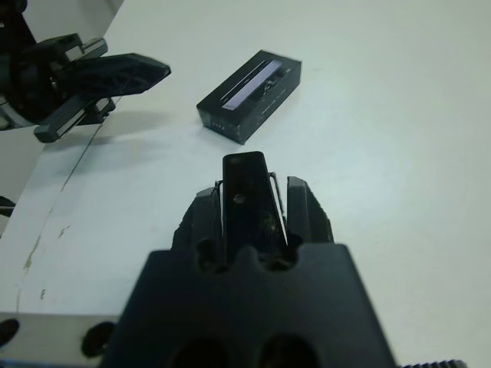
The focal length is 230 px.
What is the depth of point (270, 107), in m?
0.23
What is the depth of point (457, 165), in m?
0.19
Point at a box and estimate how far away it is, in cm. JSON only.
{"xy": [238, 107], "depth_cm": 21.5}
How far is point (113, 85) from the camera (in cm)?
20.5
